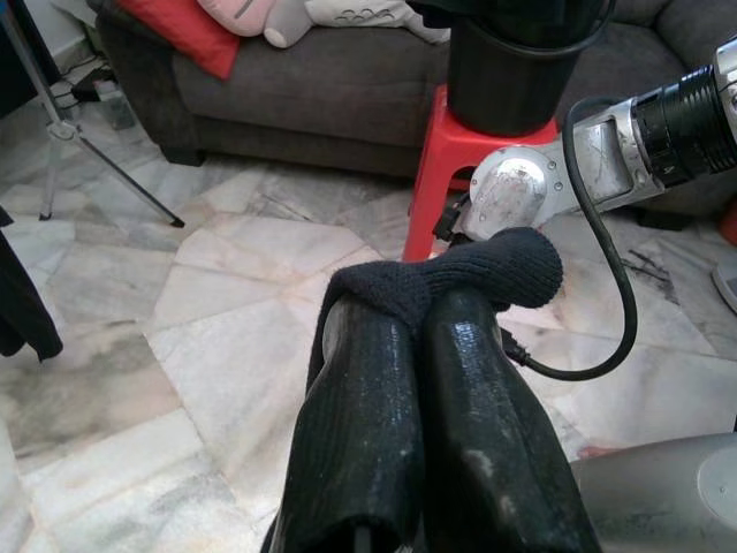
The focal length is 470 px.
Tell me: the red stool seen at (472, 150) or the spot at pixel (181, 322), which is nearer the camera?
The red stool seen at (472, 150)
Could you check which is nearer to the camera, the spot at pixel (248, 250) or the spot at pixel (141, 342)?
The spot at pixel (141, 342)
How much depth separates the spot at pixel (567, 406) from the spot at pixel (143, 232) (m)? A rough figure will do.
0.31 meters
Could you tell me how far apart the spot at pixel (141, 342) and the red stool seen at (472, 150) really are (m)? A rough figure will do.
0.85 meters
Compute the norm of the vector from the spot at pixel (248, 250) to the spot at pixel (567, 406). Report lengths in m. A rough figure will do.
0.90 meters
